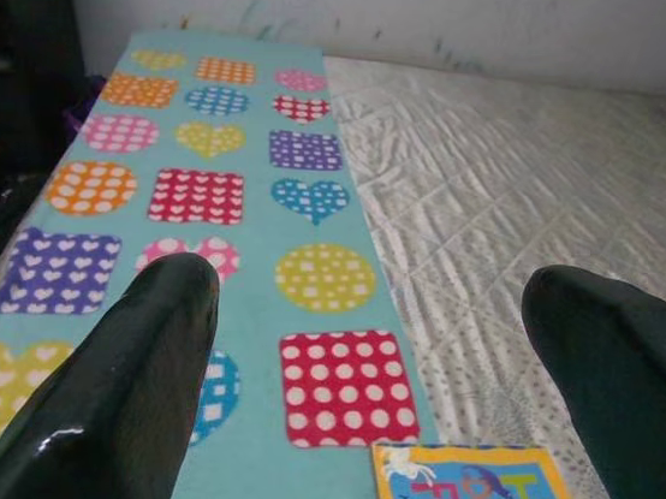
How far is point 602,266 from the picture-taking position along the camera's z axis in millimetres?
760

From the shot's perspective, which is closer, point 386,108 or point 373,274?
point 373,274

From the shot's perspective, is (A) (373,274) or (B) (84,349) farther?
(A) (373,274)

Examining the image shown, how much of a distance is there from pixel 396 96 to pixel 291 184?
20.88 inches

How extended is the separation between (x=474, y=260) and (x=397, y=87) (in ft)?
2.306

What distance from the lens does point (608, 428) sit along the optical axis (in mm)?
74

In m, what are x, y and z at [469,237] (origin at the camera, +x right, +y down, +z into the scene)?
(0.218, -0.019, 0.770)

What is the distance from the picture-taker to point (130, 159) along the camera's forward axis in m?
0.796

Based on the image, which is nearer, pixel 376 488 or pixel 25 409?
pixel 25 409

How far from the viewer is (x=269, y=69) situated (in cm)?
120.0

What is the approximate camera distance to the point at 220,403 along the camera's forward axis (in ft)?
1.567

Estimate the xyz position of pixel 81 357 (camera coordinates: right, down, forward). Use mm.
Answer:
(-34, 14, 66)

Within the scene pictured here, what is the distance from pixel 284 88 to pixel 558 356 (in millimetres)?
1116

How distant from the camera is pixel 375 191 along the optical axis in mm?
842

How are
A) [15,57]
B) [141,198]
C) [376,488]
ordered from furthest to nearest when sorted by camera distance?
1. [15,57]
2. [141,198]
3. [376,488]

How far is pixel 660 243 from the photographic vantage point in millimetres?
850

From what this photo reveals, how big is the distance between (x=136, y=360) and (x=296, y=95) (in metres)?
1.098

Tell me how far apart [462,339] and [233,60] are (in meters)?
0.922

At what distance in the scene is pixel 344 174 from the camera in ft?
2.855

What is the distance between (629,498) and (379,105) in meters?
1.147

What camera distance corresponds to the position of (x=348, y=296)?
0.623 meters

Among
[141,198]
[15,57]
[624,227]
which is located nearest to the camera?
[141,198]

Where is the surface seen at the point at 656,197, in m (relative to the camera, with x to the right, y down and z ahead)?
(0.681, -0.108, 0.999)
